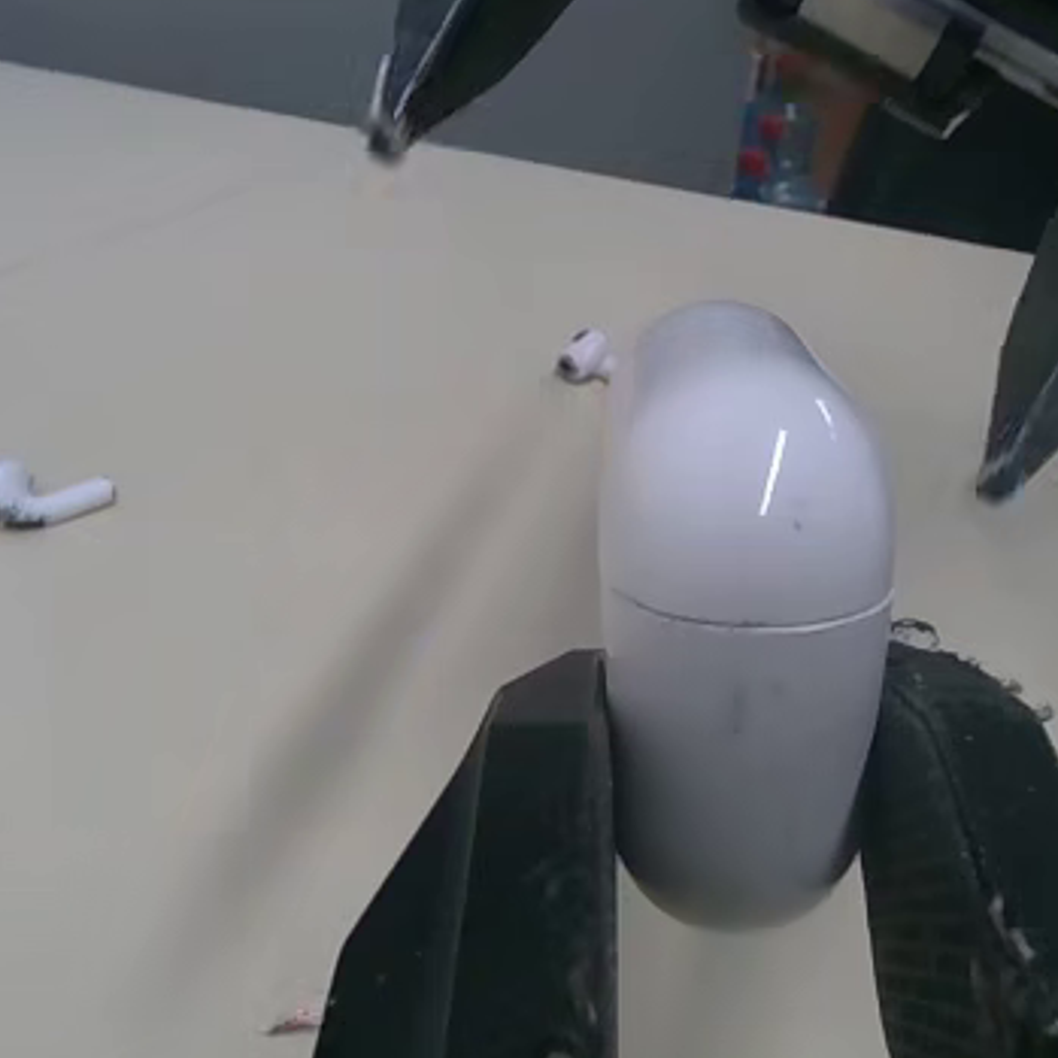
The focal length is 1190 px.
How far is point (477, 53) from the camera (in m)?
0.13
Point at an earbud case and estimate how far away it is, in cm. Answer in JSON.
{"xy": [741, 680], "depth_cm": 7.5}
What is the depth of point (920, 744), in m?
0.07
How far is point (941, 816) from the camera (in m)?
0.07
